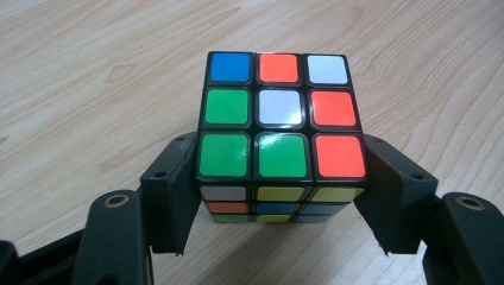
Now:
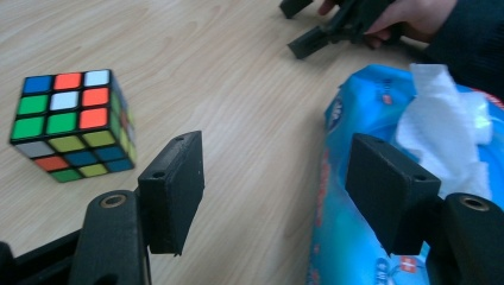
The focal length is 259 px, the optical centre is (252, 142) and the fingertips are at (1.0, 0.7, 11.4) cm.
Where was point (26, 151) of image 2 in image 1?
[207, 194]
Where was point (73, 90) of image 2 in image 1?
[290, 89]
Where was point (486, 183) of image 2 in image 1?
out of view
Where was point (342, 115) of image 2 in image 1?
out of view
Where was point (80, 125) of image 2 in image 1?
[316, 168]
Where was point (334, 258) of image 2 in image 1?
out of view
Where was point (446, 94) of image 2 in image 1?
out of view
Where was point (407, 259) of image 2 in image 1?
out of view
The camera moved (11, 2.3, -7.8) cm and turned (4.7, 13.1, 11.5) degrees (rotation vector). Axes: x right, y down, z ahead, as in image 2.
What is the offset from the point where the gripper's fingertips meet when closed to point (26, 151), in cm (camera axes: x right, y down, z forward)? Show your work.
Same point in image 1: (207, 194)
Lens distortion: small
Without the rotation = (207, 194) rotated by (-4.7, -13.1, -11.5) degrees = (156, 236)
Parallax in x = 156 - 26 = 130 px
Pixels from centre = 156 - 252 = -96 px
Depth = (focal length * move right - pixels from centre * move ahead) / parallax = (259 * 11 - (-96) * (-7.8)) / 130 = (2849 - 748.8) / 130 = 2100.2 / 130 = 16.2 cm
Right of the camera ≈ -14.3 cm
Down from the camera ≈ 0.5 cm
From the fingertips = (right, down, depth) - fingertips = (-14.3, 0.5, 16.2) - (1.0, 0.7, 11.4) = (-15.3, -0.2, 4.8) cm
Between the fingers? no
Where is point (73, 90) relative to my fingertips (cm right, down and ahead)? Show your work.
Same point in image 1: (290, 89)
Lens distortion: small
Without the rotation = (290, 89) rotated by (-4.7, -13.1, -11.5) degrees = (222, 110)
Parallax in x = 222 - 73 = 149 px
Pixels from centre = 222 - 252 = -30 px
Depth = (focal length * move right - pixels from centre * move ahead) / parallax = (259 * 11 - (-30) * (-7.8)) / 149 = (2849 - 234) / 149 = 2615 / 149 = 17.6 cm
Right of the camera ≈ -12.3 cm
Down from the camera ≈ -3.6 cm
From the fingertips = (right, down, depth) - fingertips = (-12.3, -3.6, 17.6) - (1.0, 0.7, 11.4) = (-13.3, -4.3, 6.2) cm
Between the fingers? no
